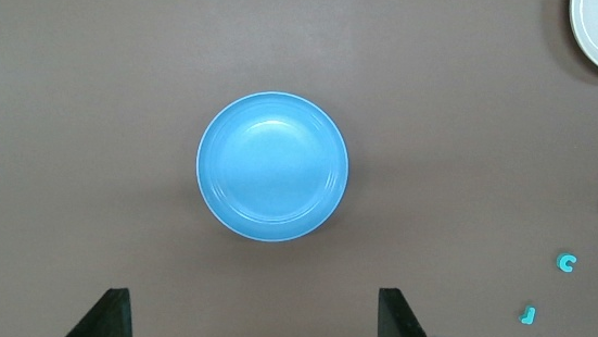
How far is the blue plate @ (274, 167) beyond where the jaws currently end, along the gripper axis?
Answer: 40.2 cm
